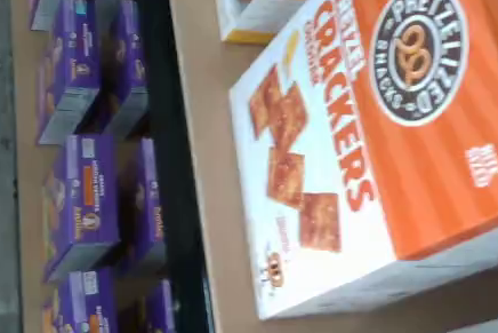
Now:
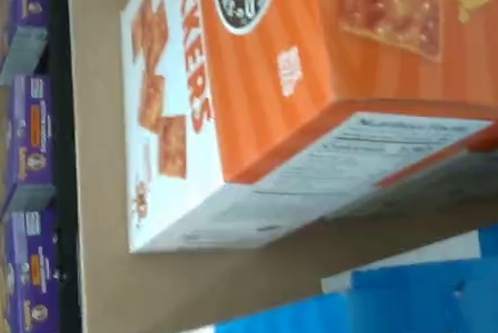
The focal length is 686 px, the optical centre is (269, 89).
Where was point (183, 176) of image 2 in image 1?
[335, 250]
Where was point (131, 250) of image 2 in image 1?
[261, 317]
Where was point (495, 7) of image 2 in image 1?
out of view
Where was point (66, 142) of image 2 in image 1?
[185, 213]
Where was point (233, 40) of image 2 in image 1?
[402, 131]
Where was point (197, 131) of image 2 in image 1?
[354, 209]
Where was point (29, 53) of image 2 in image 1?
[74, 112]
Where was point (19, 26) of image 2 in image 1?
[68, 88]
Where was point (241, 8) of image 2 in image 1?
[412, 103]
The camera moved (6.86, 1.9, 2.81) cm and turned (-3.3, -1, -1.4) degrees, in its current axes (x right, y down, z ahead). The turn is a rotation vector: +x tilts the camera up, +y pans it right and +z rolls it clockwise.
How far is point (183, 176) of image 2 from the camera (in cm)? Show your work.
Match in image 1: (335, 250)
Lens distortion: small
Without the rotation = (335, 250) rotated by (3.3, 1, 1.4) degrees = (343, 211)
Shift in x = 343 - 183 = 160 px
Pixels from centre = 343 - 269 = 74 px
Depth = (focal length × move right - pixels from centre × move ahead) / shift = (686 × 6.86 - 74 × 2.81) / 160 = (4705.96 - 207.94) / 160 = 4498.02 / 160 = 28.1 cm
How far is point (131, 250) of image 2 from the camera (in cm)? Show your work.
Match in image 1: (261, 317)
Lens distortion: small
Without the rotation = (261, 317) rotated by (3.3, 1, 1.4) degrees = (268, 274)
Shift in x = 268 - 131 = 137 px
Pixels from centre = 268 - 269 = -1 px
Depth = (focal length × move right - pixels from centre × move ahead) / shift = (686 × 6.86 - (-1) × 2.81) / 137 = (4705.96 - (-2.81)) / 137 = 4708.77 / 137 = 34.4 cm
